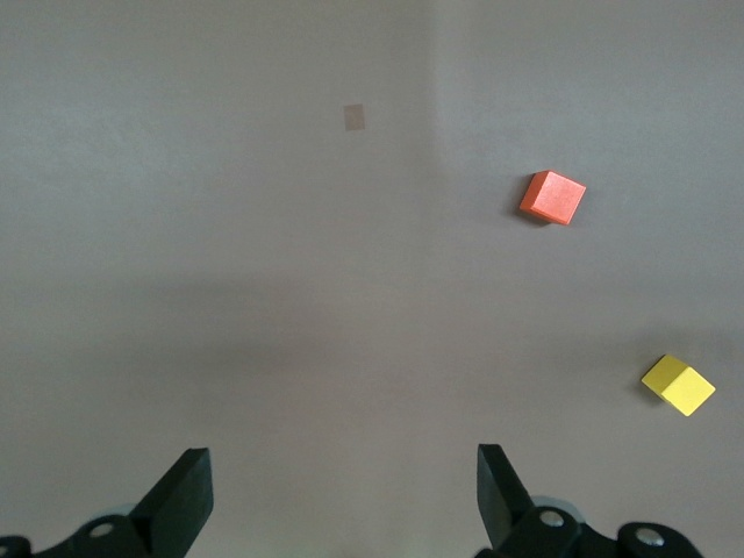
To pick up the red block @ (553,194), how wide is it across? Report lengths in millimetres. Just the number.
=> 60
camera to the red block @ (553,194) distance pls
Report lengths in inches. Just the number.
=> 20.5
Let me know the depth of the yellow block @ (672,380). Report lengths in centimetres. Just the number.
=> 56.5
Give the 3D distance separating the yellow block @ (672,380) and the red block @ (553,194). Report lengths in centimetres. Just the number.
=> 28.6
